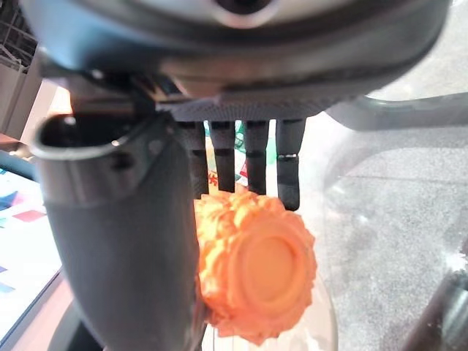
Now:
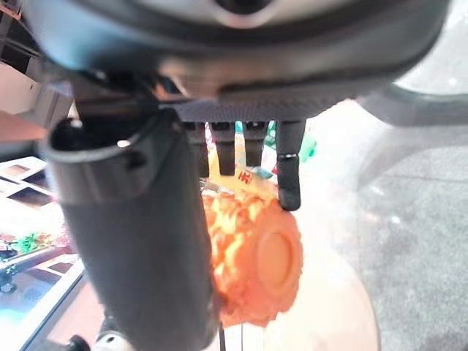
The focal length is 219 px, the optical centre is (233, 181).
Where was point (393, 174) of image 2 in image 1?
[355, 174]
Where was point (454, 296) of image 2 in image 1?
[411, 286]
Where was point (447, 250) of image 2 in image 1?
[403, 243]
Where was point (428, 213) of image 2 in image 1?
[385, 209]
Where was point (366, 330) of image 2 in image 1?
[327, 321]
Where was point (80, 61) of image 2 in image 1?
on the gripper
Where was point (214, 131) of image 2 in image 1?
on the gripper
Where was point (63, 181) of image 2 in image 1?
on the gripper
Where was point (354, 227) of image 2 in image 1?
[322, 226]
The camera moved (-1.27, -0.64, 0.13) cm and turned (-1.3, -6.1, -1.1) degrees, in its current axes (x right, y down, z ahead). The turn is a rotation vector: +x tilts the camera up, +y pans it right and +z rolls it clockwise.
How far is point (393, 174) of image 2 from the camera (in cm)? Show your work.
In image 1: (355, 174)
Lens distortion: small
Corrected for the turn = (355, 174) rotated by (1.3, 6.1, 1.1) degrees = (388, 171)
Shift in x = 388 − 393 = -5 px, too small to triangulate
Depth ≈ 57.8 cm
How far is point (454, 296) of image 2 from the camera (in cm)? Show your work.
In image 1: (411, 286)
Lens distortion: small
Corrected for the turn = (411, 286) rotated by (1.3, 6.1, 1.1) degrees = (449, 294)
Shift in x = 449 − 454 = -5 px, too small to triangulate
Depth ≈ 37.6 cm
